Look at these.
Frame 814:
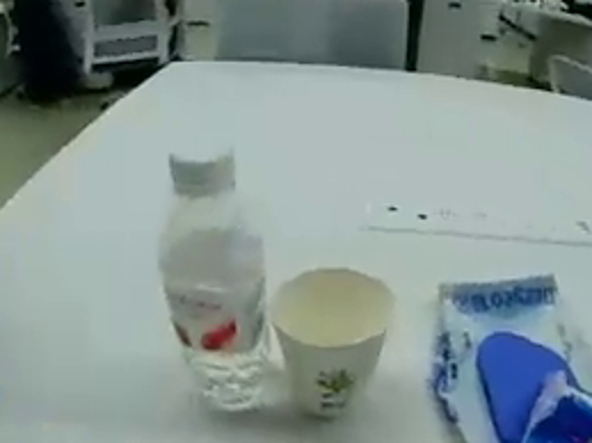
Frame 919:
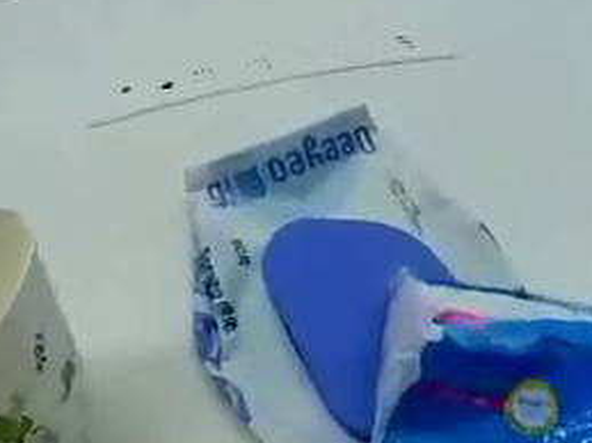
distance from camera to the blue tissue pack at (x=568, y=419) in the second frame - 0.13 meters
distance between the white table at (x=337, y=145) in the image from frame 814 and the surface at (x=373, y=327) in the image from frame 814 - 0.42 meters
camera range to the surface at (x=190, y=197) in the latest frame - 0.24 meters
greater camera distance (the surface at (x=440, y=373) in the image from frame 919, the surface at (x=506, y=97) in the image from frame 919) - the surface at (x=506, y=97) in the image from frame 919
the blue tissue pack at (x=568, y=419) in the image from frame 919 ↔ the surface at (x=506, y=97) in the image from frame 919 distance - 0.26 meters
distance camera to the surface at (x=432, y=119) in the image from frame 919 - 0.30 meters
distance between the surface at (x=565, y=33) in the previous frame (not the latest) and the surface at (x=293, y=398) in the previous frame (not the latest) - 3.51 meters
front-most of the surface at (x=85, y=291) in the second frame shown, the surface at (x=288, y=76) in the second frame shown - the surface at (x=85, y=291) in the second frame shown
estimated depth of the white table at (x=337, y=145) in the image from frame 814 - 0.65 meters
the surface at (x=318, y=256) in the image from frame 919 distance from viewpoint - 0.21 meters
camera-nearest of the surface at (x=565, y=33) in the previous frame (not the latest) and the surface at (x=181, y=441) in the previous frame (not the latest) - the surface at (x=181, y=441) in the previous frame (not the latest)
